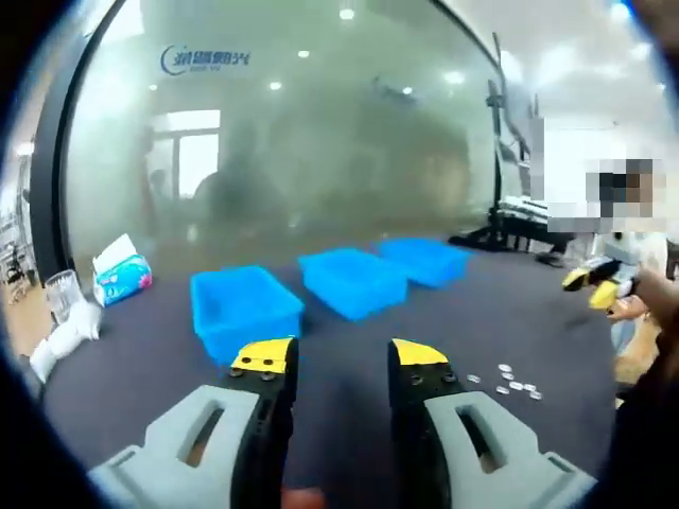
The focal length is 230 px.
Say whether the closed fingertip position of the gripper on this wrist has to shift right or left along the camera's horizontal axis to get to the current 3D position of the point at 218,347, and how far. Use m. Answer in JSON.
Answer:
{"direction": "left", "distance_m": 0.128}

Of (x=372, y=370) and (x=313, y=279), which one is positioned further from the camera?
(x=313, y=279)

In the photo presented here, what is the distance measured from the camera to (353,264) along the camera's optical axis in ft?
1.403

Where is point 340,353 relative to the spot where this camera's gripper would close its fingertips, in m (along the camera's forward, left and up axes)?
(0.103, 0.005, -0.067)

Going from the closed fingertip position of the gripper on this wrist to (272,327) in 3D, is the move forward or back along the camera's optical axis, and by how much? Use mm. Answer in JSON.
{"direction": "forward", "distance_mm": 97}

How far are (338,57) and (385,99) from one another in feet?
0.708

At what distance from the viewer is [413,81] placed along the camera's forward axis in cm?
68.7

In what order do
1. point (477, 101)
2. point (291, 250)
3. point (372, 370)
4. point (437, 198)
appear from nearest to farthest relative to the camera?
point (372, 370) → point (291, 250) → point (437, 198) → point (477, 101)

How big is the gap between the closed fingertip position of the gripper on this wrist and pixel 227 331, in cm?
13.4

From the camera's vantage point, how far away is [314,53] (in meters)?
0.463

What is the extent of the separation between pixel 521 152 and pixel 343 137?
125.3 centimetres

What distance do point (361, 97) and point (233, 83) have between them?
38.1cm

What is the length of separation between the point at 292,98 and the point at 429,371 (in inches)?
24.07

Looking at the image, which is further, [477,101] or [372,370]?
[477,101]

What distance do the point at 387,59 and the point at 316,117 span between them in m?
0.408

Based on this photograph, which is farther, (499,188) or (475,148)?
(475,148)

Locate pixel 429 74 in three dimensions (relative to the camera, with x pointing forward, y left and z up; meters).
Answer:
(0.727, -0.362, 0.752)

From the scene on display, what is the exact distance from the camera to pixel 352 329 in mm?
274

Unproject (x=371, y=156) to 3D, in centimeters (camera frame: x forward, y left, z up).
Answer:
(65.8, -7.8, 27.8)

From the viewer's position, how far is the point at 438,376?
2.74 inches

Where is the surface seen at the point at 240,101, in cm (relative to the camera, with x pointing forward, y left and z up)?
(40.6, 25.0, 34.1)

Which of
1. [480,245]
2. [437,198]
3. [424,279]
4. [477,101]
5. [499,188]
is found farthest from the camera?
[477,101]

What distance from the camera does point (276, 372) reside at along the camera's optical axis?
0.075m

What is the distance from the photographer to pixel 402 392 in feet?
0.209

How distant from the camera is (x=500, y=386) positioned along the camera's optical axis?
0.149 meters

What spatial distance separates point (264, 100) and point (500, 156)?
760mm

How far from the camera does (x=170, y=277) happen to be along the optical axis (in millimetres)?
389
